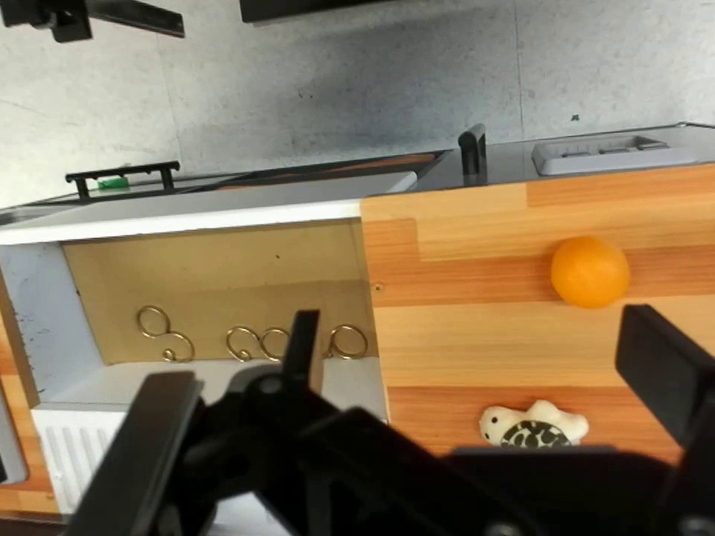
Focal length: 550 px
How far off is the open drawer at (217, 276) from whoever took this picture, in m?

Around 0.503m

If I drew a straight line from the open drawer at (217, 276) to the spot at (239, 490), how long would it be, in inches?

Around 15.9in

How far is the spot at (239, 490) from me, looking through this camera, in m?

Around 0.116m

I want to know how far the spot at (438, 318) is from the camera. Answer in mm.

Around 365mm

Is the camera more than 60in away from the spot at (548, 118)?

Nope

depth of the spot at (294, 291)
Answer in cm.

Around 49.2cm

